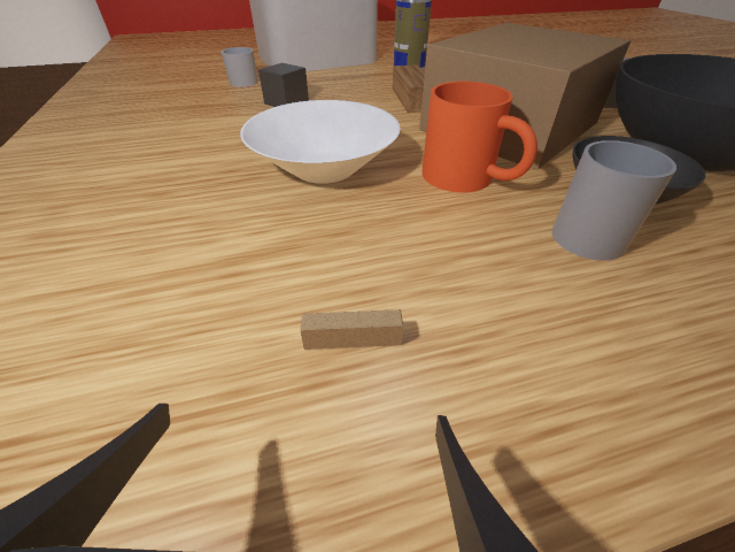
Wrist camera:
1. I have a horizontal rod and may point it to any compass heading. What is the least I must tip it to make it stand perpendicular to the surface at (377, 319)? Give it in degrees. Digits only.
89
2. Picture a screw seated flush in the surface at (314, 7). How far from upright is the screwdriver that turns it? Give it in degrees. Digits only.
90
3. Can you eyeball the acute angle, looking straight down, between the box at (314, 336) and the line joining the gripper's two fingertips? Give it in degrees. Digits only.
5
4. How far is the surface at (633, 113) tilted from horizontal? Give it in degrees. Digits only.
65
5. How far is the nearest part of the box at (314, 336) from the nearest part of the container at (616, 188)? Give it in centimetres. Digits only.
15.2
